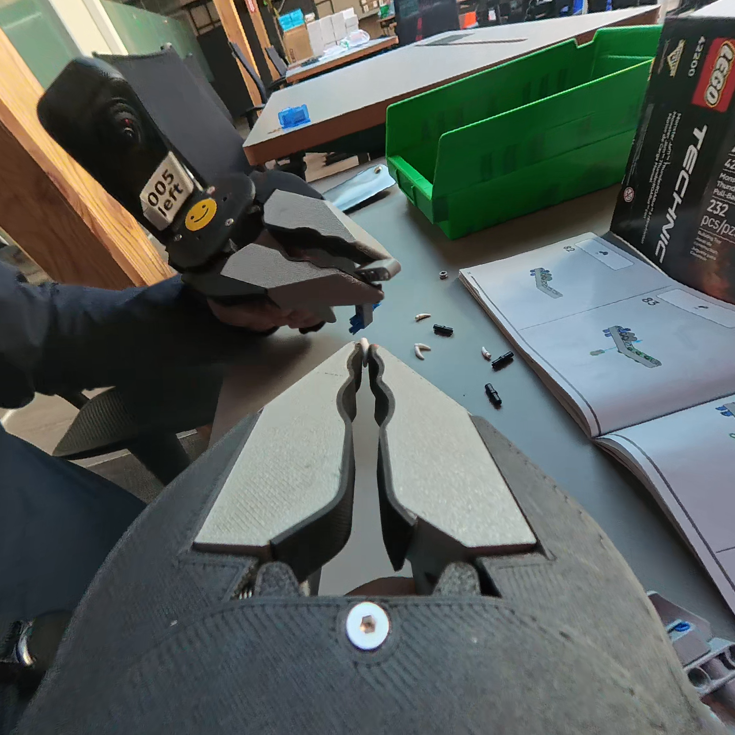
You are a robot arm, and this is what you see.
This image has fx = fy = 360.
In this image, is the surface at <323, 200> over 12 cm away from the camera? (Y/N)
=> Y
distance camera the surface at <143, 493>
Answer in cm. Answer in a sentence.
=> The camera is 116.7 cm from the surface at <143, 493>.
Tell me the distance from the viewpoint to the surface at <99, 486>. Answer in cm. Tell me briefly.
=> Roughly 29.6 cm.
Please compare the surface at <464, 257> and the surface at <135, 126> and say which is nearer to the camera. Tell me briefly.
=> the surface at <135, 126>
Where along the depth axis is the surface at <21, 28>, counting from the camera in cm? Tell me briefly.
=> Depth: 289.7 cm.
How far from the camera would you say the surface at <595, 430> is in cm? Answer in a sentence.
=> The depth is 19.2 cm.
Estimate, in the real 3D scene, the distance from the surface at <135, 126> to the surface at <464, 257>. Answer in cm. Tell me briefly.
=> Somewhere around 27.9 cm.
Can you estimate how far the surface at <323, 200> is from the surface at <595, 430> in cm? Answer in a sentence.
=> My estimate is 19.8 cm.
